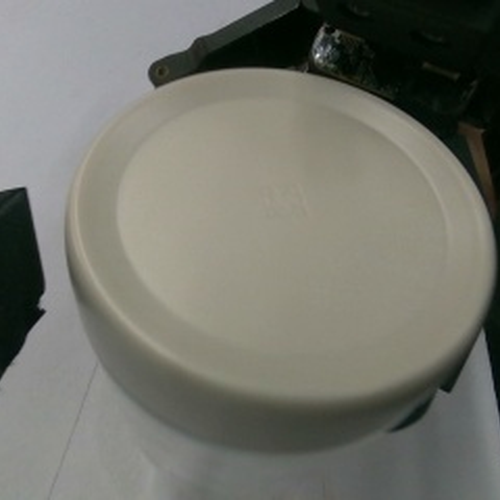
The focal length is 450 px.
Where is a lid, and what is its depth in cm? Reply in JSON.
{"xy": [280, 242], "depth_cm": 7.4}
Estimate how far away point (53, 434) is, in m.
0.201
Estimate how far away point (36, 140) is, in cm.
30.4
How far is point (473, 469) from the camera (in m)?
0.209
